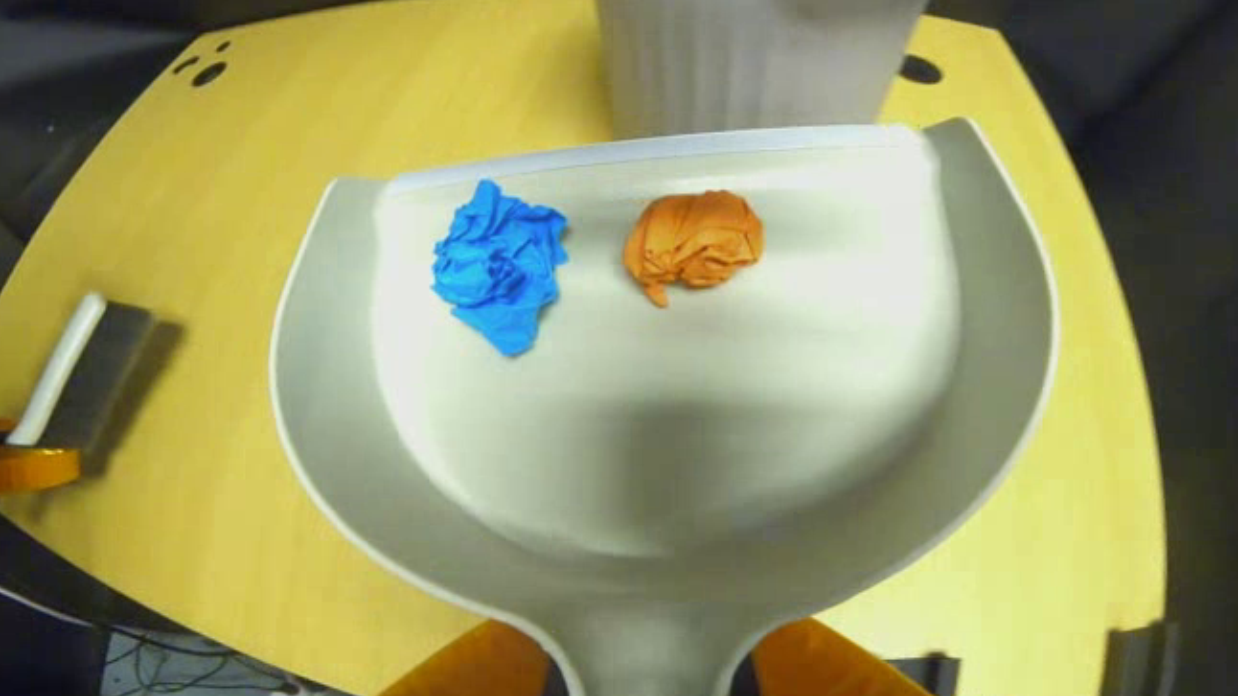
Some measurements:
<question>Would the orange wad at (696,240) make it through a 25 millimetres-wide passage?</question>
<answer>No.</answer>
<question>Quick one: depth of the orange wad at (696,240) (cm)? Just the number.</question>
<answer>15.4</answer>
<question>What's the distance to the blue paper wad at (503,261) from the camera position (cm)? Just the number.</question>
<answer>16.4</answer>
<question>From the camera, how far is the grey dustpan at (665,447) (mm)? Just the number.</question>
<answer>149</answer>
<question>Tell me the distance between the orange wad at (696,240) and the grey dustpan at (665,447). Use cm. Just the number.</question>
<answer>6.0</answer>
